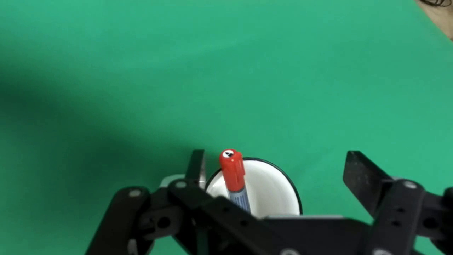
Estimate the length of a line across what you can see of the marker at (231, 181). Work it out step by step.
Real span ≈ 1.7 cm
Opposite edges: (225, 183), (244, 179)
Span in pixels = √((244 - 225)² + (183 - 179)²) = 19 px
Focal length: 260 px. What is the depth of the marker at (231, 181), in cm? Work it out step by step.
Depth = focal length · real span / span in pixels = 260 · 1.7 / 19 = 23.3 cm
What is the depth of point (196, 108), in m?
0.33
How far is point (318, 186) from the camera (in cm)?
34.5
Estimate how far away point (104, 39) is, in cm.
32.4
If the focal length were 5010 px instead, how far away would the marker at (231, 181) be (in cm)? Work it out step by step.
Depth = focal length · real span / span in pixels = 5010 · 1.7 / 19 = 448.3 cm
